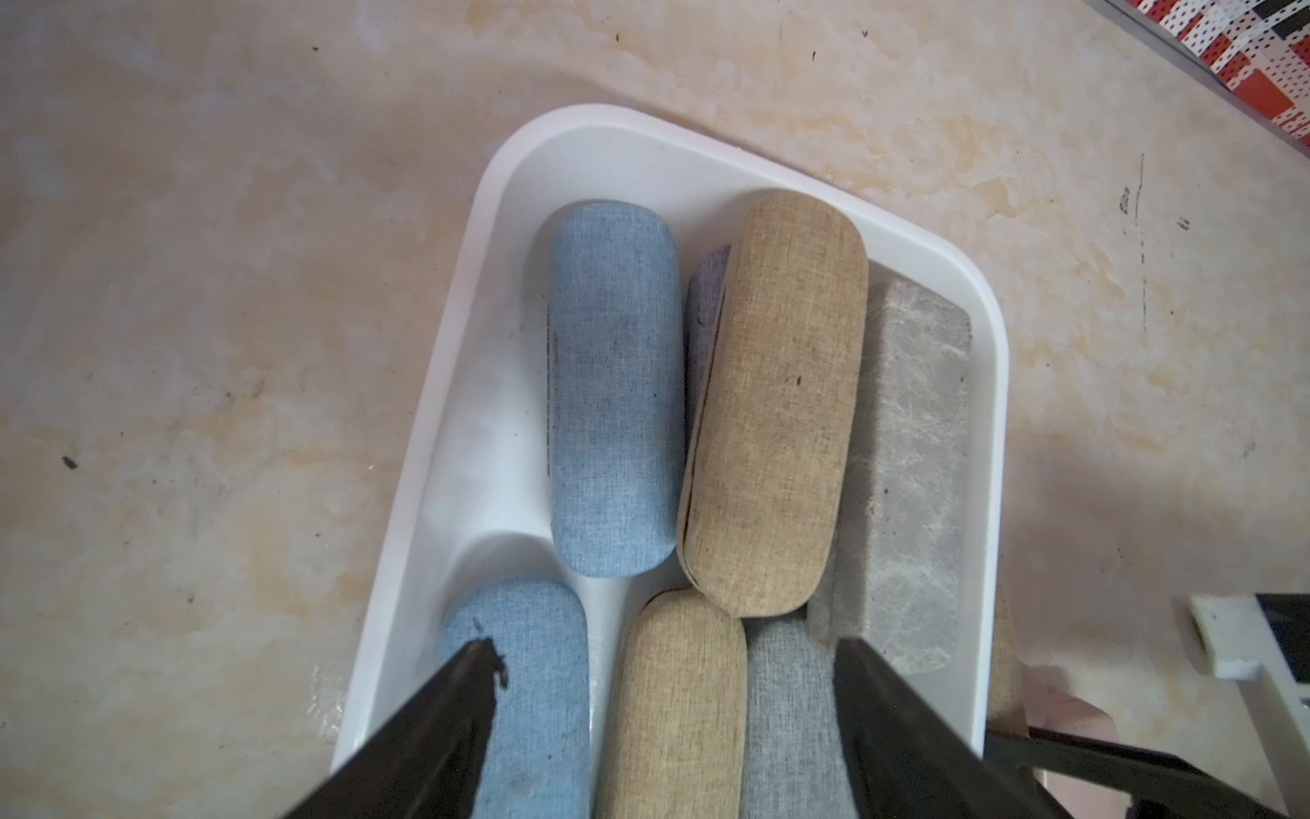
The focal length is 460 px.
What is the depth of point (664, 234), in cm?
21.8
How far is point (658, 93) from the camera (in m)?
0.26
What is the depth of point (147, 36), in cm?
19.2
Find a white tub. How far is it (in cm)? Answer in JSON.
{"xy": [471, 510], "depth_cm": 20.9}
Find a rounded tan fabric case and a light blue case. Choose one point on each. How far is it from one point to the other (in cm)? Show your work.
Rounded tan fabric case: pixel (771, 433), depth ≈ 17.3 cm
Light blue case: pixel (616, 445), depth ≈ 19.7 cm
Offset across the image ≈ 6.1 cm
Depth offset = 19.7 - 17.3 = 2.4 cm
Straight-line distance = sqrt(offset across the image^2 + depth offset^2) = sqrt(6.1^2 + 2.4^2) = 6.6 cm
